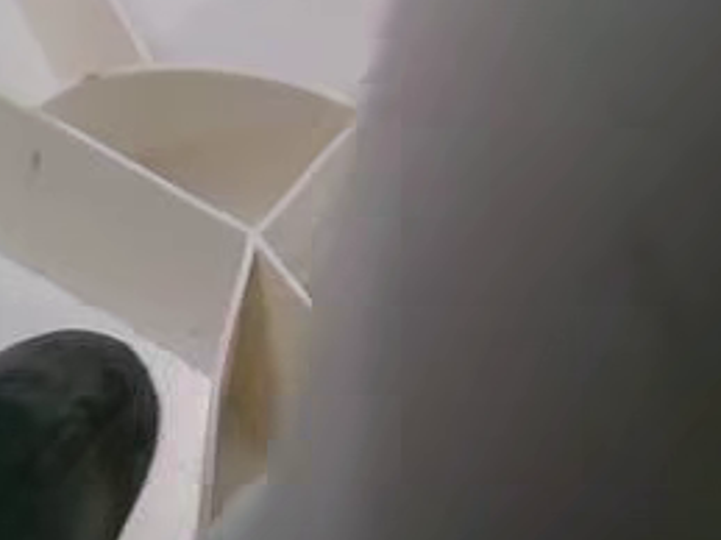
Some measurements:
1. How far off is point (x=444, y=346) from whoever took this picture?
7.7 centimetres
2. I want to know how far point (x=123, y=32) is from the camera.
16.1 centimetres
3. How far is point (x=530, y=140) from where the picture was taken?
6.3 centimetres
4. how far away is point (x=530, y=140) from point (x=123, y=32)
11.0 centimetres
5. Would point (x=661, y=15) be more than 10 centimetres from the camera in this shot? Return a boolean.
False
